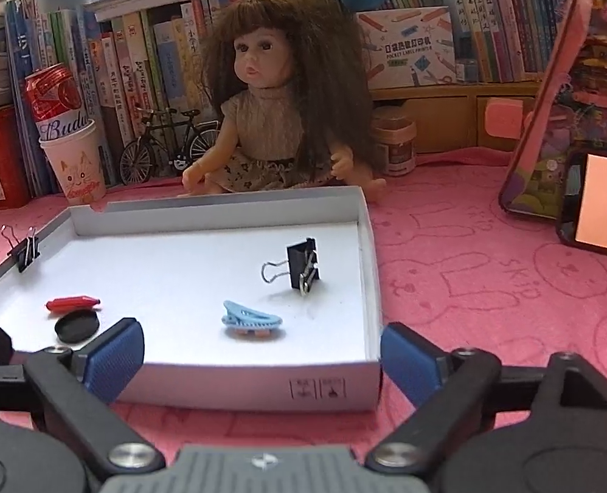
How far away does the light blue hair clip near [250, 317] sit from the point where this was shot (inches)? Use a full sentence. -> Along the camera's viewing axis, the light blue hair clip near [250, 317] is 11.1 in out.
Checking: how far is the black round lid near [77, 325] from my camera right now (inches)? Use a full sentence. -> Looking through the camera, the black round lid near [77, 325] is about 11.4 in away.
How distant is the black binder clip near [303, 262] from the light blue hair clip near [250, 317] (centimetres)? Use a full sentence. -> The black binder clip near [303, 262] lies at a distance from the light blue hair clip near [250, 317] of about 5.7 cm.
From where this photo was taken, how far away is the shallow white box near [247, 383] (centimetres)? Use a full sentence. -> The camera is separated from the shallow white box near [247, 383] by 21.3 cm.
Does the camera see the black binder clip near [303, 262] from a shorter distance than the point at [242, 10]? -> Yes
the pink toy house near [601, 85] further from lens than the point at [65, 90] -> No
